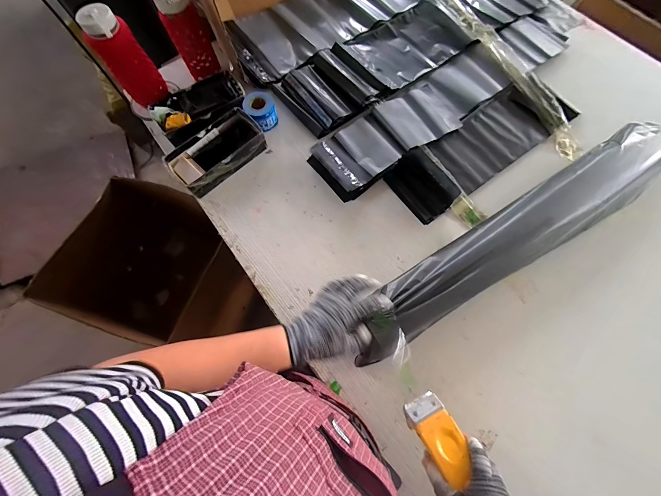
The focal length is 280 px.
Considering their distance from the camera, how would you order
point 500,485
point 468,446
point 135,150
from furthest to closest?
1. point 135,150
2. point 468,446
3. point 500,485

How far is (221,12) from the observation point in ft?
2.67

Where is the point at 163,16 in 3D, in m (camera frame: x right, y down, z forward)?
(-0.372, -0.513, 0.629)

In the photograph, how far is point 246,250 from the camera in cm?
63.9

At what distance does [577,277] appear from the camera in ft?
1.98

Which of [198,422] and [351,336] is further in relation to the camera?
[351,336]

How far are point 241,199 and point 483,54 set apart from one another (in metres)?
0.76

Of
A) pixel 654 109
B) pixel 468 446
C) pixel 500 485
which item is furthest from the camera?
pixel 654 109

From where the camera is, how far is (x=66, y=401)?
178 millimetres

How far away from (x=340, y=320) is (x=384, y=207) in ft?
1.11

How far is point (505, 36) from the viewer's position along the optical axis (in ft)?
2.61

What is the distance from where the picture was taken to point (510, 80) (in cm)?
75.6

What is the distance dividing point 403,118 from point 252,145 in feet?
1.26

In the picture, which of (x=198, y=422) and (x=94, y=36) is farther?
(x=94, y=36)

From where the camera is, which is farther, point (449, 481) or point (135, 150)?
point (135, 150)

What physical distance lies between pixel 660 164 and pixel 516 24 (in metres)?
0.53

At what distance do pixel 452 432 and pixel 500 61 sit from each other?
0.90 m

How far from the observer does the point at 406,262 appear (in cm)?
62.3

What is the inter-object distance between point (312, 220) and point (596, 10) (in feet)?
3.99

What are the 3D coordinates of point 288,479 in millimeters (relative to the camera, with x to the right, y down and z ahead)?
(-31, 172, 211)

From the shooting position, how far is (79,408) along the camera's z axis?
18.1cm

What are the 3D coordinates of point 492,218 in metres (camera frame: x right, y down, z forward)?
(0.324, -0.059, 0.568)

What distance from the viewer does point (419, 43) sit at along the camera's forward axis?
0.80m
